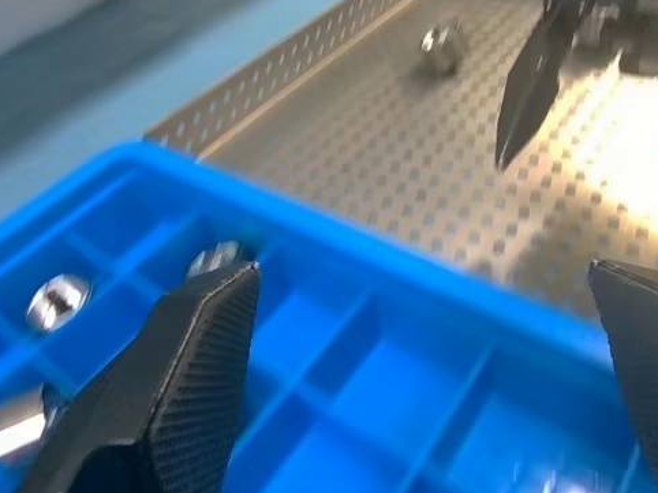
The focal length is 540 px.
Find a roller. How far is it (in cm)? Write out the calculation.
Location: (441, 48)
Edge pixels: (435, 26), (451, 74)
Size in pixels = sqrt((451 - 435)^2 + (74 - 26)^2) = 51 px
Actual size: about 3.8 cm
Distance = focal length * actual size / size in pixels = 540 * 3.8 / 51 = 40.2 cm
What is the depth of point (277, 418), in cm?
20.0
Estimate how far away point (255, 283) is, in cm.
10.2
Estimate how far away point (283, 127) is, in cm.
40.4
